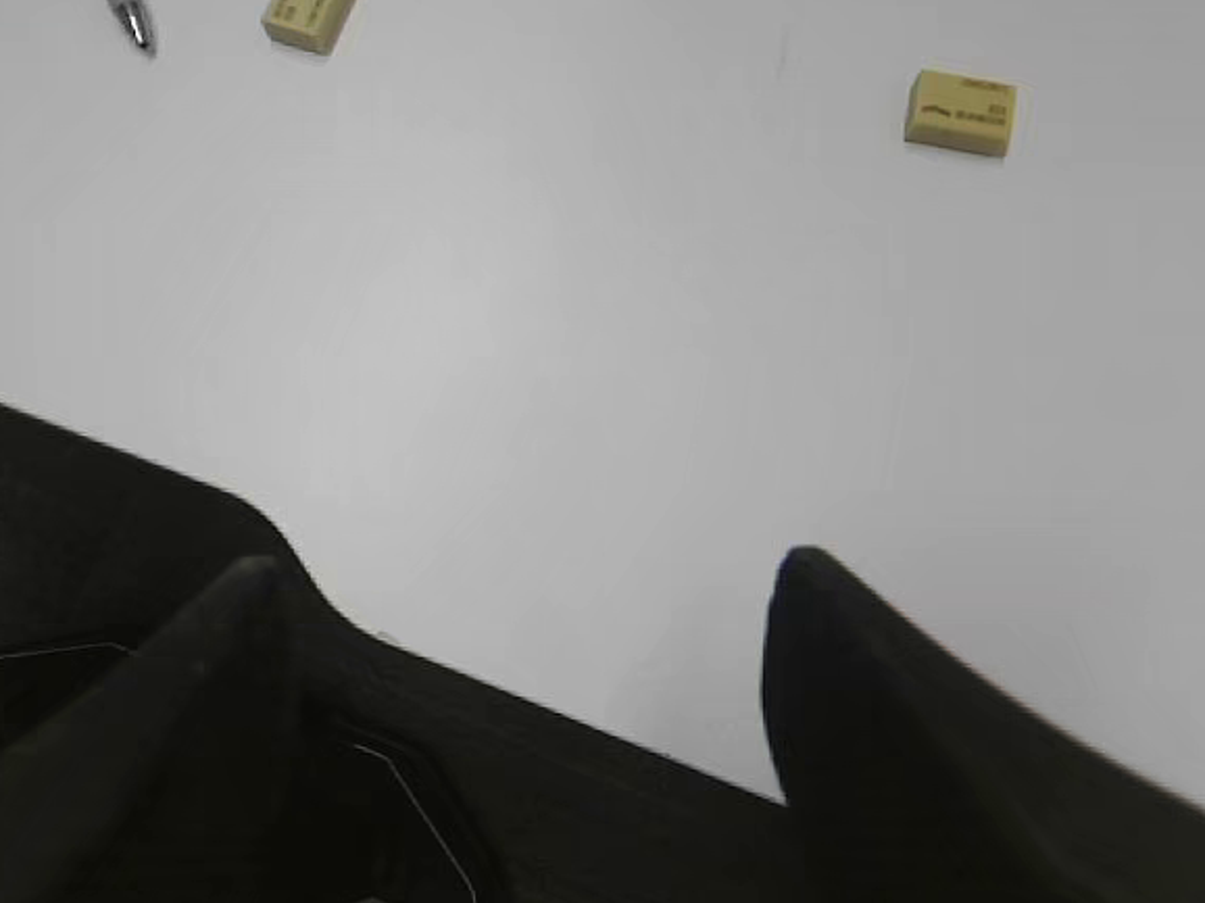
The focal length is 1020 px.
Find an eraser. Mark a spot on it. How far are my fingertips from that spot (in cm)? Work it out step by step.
Where the fingertips would meet: pixel (531, 633), depth ≈ 12.1 cm
Eraser: pixel (962, 113), depth ≈ 33.8 cm
Forward = object depth - fingertip depth = 33.8 - 12.1 = 21.7 cm
Right of the fingertips ≈ 13.9 cm
Down from the fingertips ≈ -12.5 cm
Straight-line distance = sqrt(forward^2 + right^2 + down^2) = sqrt(21.7^2 + 13.9^2 + (-12.5)^2) = 28.6 cm
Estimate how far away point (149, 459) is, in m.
0.33
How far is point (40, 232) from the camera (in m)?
0.35
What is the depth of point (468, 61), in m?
0.36
